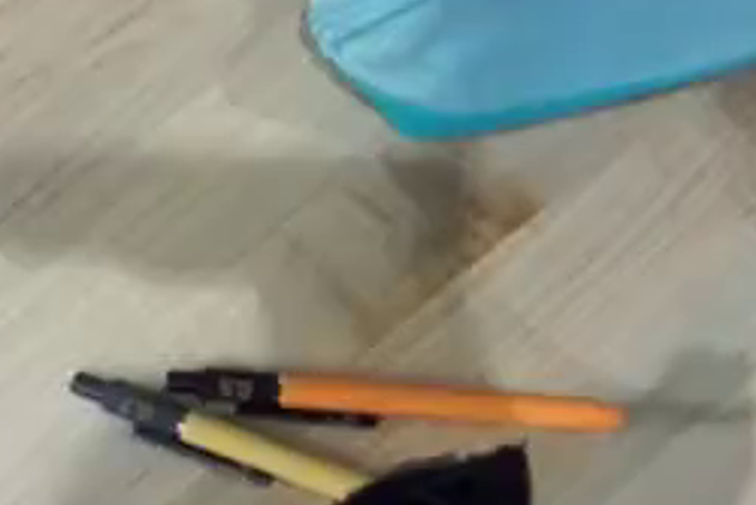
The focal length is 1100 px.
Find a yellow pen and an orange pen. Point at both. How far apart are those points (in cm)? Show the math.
Yellow pen: pixel (143, 409), depth ≈ 32.7 cm
Orange pen: pixel (264, 394), depth ≈ 33.5 cm
Difference across the image ≈ 3.4 cm
Depth difference = 33.5 − 32.7 = 0.8 cm
Distance = √(difference across the image² + depth difference²) = √(3.4² + 0.8²) = 3.5 cm
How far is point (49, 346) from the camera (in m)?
0.33
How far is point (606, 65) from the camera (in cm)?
32.6
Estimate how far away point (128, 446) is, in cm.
33.3
